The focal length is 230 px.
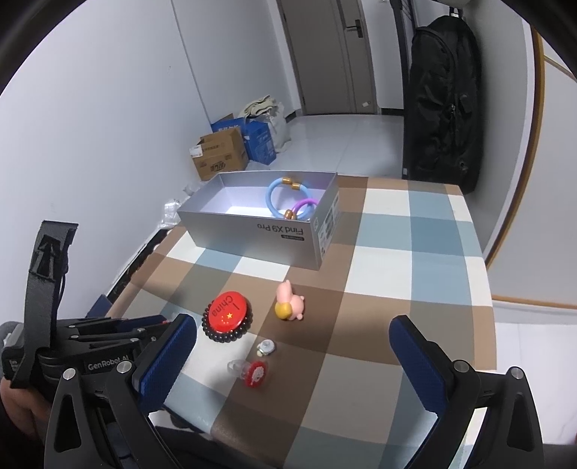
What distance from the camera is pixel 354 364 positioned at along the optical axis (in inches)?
5.97

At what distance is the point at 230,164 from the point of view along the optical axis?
115.5cm

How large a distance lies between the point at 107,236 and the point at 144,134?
0.51 m

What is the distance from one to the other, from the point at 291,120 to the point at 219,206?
92.77 inches

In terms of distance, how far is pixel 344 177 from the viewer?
369 mm

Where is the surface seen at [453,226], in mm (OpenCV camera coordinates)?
(202, -14, 231)

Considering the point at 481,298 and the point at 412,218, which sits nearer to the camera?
the point at 481,298

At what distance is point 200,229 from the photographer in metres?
0.27

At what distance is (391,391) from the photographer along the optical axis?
0.13 metres

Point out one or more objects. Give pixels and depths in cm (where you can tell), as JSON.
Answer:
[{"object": "purple ring", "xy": [306, 208]}, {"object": "blue bracelet", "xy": [284, 193]}, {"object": "black bag", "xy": [441, 101], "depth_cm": 31.4}]

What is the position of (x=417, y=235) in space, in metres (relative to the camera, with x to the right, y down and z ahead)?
(0.148, -0.001, 0.238)

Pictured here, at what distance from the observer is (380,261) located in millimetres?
223

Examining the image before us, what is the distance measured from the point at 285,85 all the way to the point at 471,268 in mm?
2541

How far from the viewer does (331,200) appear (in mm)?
246

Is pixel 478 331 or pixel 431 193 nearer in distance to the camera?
pixel 478 331

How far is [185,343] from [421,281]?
0.20m

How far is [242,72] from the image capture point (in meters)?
1.47

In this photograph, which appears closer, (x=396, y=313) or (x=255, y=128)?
(x=396, y=313)
